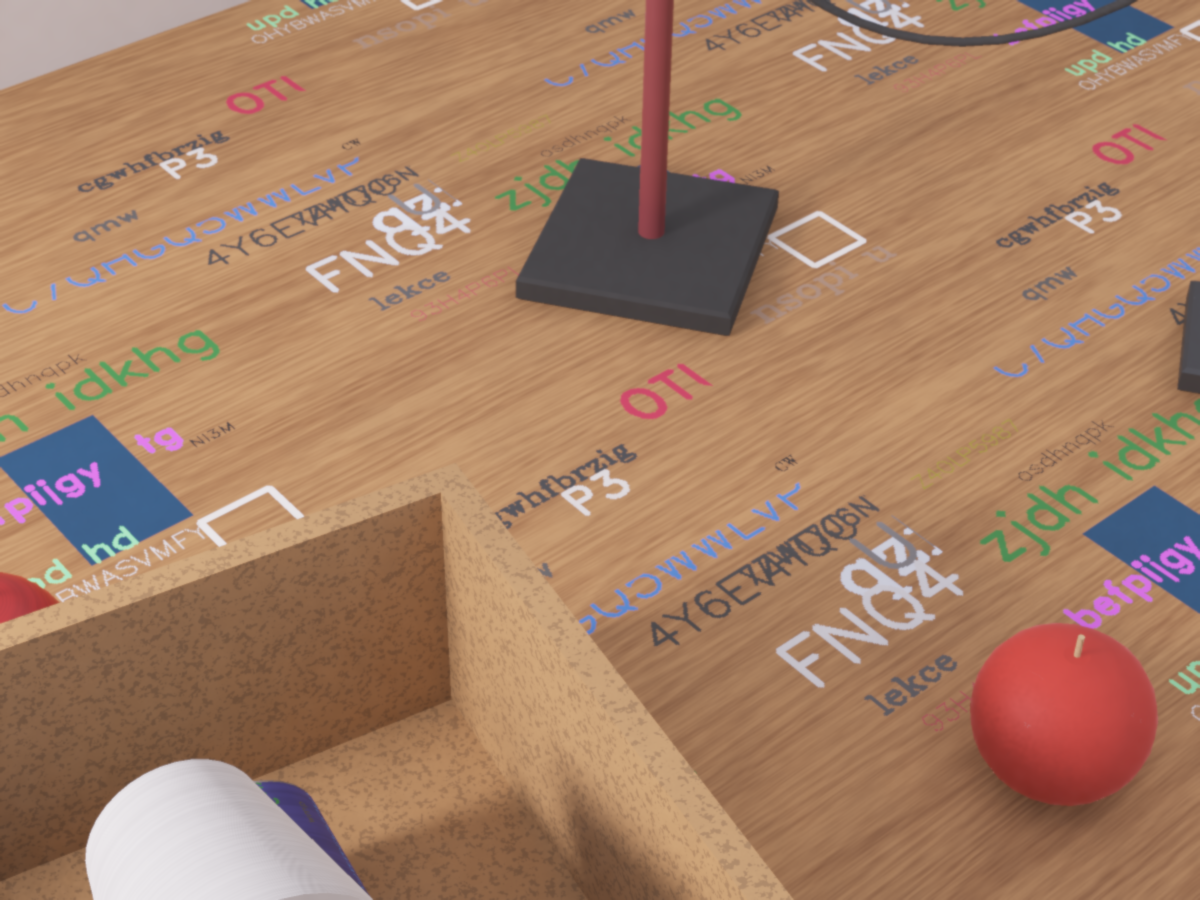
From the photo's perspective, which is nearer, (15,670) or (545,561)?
(15,670)

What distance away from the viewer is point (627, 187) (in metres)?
1.121

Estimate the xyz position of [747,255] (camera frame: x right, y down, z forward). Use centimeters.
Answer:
(7.8, -10.3, 107.4)

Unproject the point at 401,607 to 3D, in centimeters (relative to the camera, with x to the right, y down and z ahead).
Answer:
(-7.8, 6.2, 80.0)

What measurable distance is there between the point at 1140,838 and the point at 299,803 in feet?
1.086

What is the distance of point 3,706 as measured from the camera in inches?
28.49

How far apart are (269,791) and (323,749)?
96 millimetres

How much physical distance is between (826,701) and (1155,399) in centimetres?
27.2

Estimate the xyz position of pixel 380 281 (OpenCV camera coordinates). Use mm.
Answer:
(-117, -90, 1077)

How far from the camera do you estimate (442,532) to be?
0.786 meters

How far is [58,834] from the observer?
2.548 ft

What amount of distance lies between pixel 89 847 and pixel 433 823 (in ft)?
0.567

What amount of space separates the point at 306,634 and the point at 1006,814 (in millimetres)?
287

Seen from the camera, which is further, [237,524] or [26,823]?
[237,524]

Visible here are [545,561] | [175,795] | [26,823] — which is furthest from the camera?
[545,561]

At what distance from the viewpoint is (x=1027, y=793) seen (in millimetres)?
796

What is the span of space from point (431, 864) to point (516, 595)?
0.124 m

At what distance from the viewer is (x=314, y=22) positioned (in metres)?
1.286

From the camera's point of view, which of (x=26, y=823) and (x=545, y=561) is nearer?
(x=26, y=823)

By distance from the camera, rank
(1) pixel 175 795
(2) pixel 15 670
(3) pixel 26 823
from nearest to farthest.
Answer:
(1) pixel 175 795 → (2) pixel 15 670 → (3) pixel 26 823

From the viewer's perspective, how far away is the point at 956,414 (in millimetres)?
1000

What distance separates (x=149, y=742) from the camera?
0.772 meters

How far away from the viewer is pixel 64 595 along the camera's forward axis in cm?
89.7
